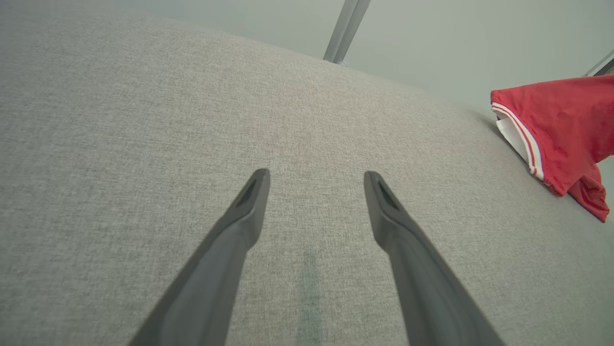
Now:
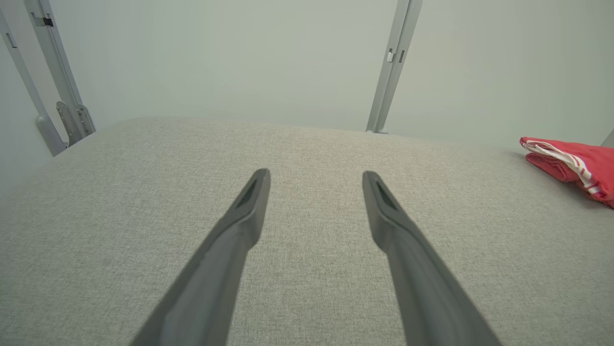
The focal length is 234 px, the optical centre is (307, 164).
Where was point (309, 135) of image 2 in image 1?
[242, 50]
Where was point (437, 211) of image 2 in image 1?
[403, 184]
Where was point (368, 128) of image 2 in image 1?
[326, 55]
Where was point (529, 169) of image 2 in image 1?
[495, 134]
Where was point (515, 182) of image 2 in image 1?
[482, 148]
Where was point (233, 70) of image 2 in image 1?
out of view
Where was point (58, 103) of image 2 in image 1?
out of view
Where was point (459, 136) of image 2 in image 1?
[419, 84]
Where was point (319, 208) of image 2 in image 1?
[236, 174]
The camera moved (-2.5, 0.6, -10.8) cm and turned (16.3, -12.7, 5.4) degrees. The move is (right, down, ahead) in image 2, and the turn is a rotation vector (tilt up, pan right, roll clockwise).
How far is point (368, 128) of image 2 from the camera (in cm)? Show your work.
In image 1: (326, 55)
Lens distortion: small
Without the rotation = (326, 55) rotated by (-16.3, 12.7, -5.4) degrees = (369, 122)
Parallax in y = 122 − 128 = -6 px, too small to triangulate
Depth by eye ≈ 79.4 cm
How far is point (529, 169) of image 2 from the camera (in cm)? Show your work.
In image 1: (495, 134)
Lens distortion: too large to triangulate
Depth by eye ≈ 42.0 cm
